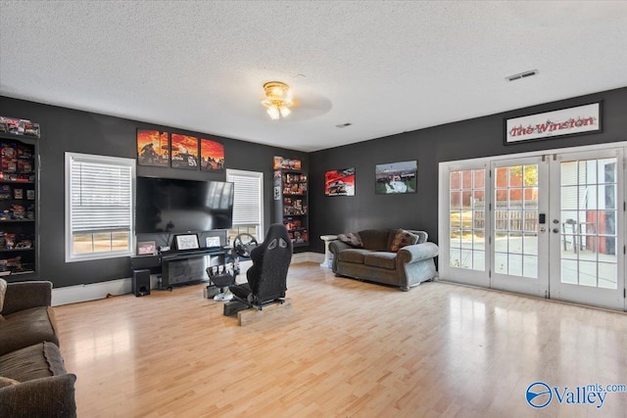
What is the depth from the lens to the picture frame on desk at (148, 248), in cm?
497.3
